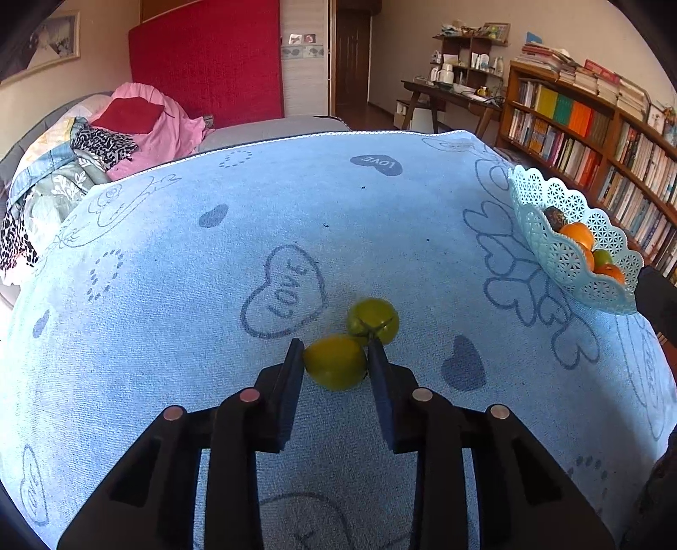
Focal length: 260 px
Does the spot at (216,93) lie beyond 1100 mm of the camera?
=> yes
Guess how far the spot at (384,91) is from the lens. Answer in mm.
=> 3485
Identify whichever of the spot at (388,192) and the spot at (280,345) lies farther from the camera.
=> spot at (388,192)
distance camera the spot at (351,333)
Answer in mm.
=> 140
